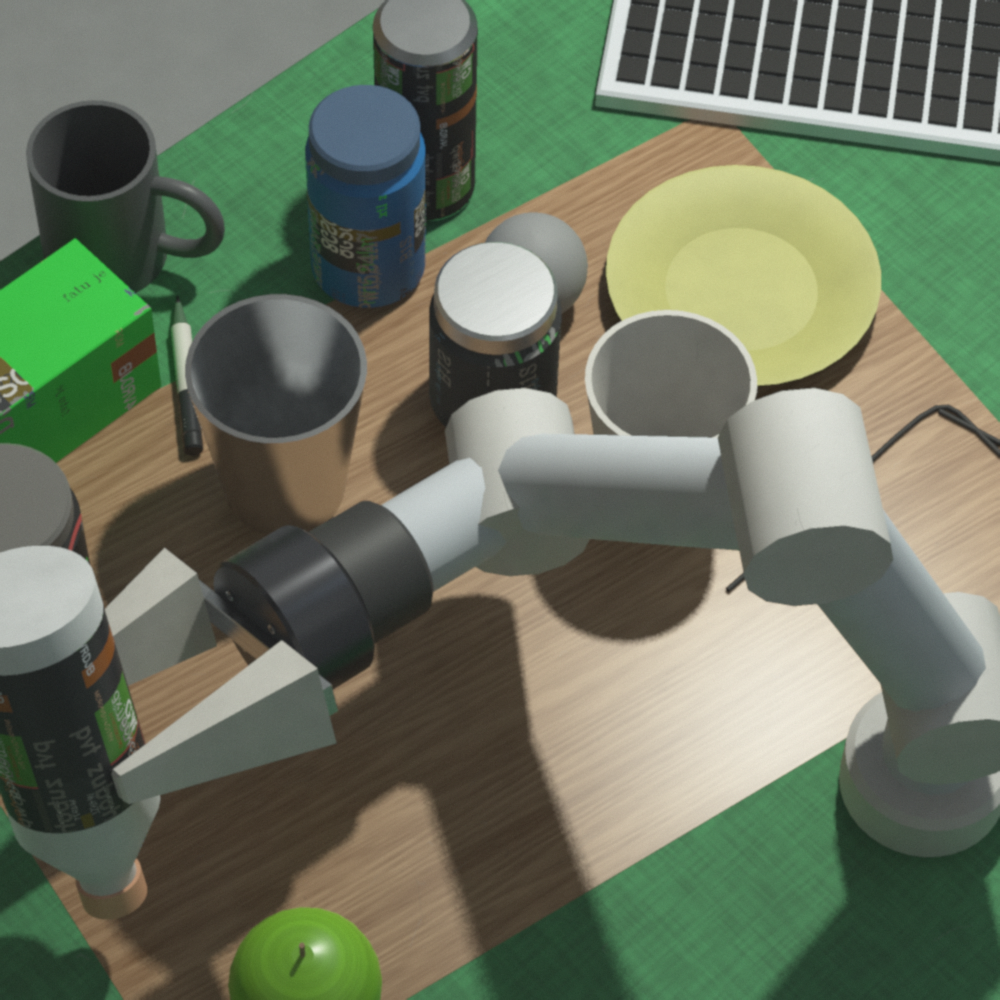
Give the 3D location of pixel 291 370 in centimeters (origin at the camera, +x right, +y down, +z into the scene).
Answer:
(-10.4, -6.4, 154.8)

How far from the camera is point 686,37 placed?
1723 mm

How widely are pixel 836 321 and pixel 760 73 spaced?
0.555 ft

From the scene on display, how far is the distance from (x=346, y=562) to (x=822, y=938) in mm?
285

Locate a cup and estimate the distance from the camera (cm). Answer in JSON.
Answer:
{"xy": [278, 394], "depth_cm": 156.2}

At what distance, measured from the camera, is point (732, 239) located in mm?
1659

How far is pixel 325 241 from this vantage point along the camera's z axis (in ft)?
5.23

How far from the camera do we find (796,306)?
5.367 feet

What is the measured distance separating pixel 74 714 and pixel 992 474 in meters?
0.52

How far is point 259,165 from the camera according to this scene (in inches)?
66.40

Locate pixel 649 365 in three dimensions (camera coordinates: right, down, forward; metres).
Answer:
(0.074, -0.067, 1.542)

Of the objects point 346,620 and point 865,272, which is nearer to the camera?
point 346,620

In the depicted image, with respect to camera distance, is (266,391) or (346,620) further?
(266,391)

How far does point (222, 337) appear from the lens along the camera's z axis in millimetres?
1513

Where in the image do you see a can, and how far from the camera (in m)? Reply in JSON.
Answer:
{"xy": [435, 87], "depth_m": 1.571}

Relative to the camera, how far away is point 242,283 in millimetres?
1643

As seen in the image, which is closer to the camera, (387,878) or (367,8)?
(387,878)

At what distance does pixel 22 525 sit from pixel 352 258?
0.820 feet

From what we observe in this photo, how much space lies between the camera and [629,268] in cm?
163.5
